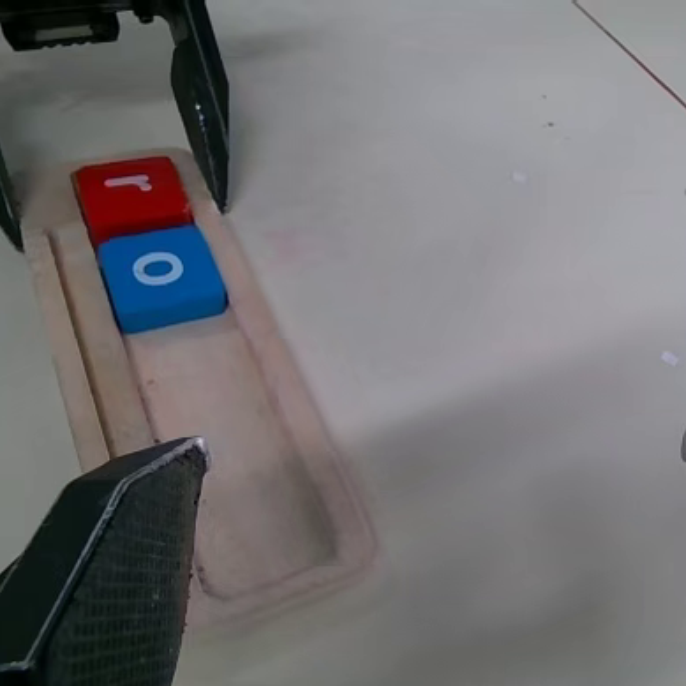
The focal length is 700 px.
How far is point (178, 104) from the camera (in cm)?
23.0
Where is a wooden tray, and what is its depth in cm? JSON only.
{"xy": [283, 533], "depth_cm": 17.7}
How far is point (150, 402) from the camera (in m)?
0.192
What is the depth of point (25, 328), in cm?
20.2
